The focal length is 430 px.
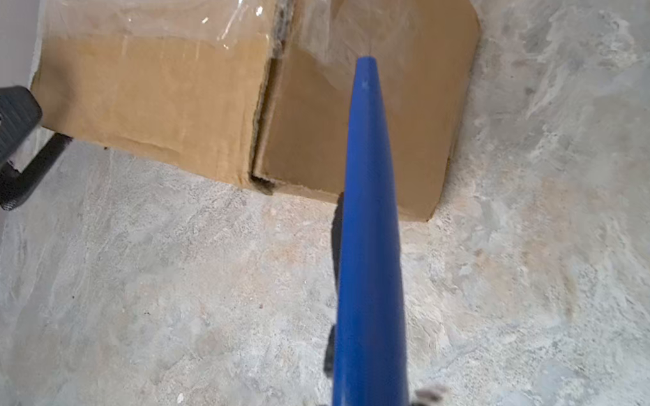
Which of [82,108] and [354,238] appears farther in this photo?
[82,108]

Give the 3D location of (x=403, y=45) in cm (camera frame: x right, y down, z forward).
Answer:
(3.6, -6.8, 19.4)

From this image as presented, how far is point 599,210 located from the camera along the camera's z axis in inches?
8.42

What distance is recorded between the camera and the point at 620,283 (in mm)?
206

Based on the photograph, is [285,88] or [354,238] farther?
[285,88]

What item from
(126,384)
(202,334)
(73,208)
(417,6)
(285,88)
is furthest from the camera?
(73,208)

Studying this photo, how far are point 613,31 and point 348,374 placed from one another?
23.7 centimetres

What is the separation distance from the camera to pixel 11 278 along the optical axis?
610 millimetres

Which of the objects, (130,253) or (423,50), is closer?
(423,50)

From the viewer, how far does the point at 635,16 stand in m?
0.21

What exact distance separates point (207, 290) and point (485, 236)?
0.24 m

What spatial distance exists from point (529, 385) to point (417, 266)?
8.7 cm

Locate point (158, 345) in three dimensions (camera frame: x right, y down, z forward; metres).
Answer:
(-0.150, 0.120, 0.413)

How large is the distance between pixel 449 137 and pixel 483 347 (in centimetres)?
11.6

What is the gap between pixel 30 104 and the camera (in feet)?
0.69

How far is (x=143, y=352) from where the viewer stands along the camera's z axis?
42.3cm

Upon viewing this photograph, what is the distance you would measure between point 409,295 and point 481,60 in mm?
146

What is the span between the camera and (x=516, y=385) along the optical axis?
0.23 m

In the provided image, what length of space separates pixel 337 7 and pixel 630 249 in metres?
0.18

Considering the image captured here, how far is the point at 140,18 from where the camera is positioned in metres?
0.18

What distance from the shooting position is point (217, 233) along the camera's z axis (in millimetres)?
385

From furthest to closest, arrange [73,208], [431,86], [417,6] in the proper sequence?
[73,208]
[431,86]
[417,6]

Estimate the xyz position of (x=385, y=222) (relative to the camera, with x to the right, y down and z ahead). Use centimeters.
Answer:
(1.3, 0.4, 9.0)
